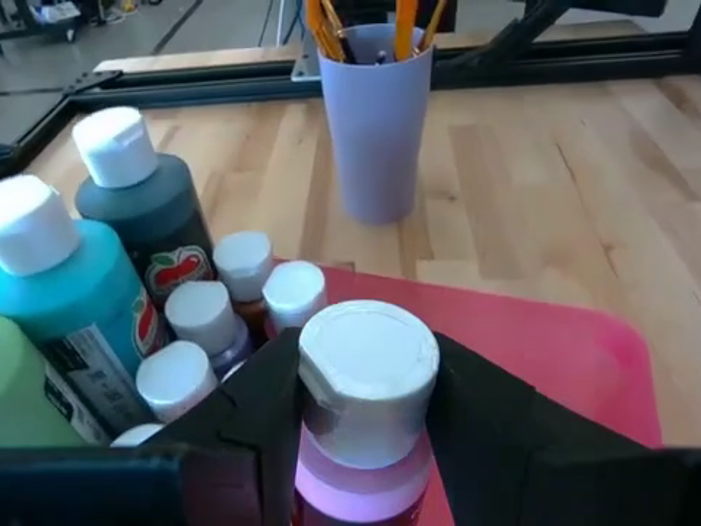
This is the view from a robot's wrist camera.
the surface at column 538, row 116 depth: 0.49 meters.
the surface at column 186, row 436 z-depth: 0.06 meters.
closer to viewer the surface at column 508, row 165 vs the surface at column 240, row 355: The surface at column 240, row 355.
